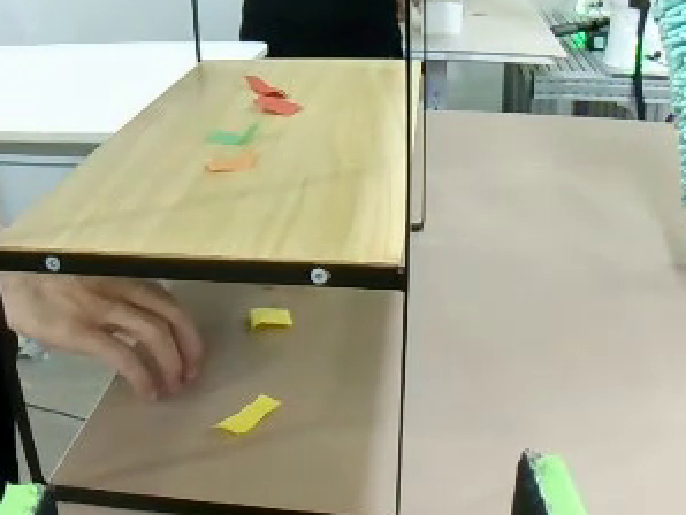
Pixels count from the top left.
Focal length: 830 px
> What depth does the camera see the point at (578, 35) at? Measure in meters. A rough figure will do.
approx. 2.41 meters
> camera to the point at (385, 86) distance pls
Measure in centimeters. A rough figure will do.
approx. 62 centimeters
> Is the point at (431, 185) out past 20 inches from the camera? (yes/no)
yes
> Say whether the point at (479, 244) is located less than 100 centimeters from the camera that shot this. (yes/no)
yes
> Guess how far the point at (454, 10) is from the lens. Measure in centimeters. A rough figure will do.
approx. 203 centimeters
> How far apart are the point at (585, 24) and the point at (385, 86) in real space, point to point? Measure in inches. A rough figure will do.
approx. 80 inches
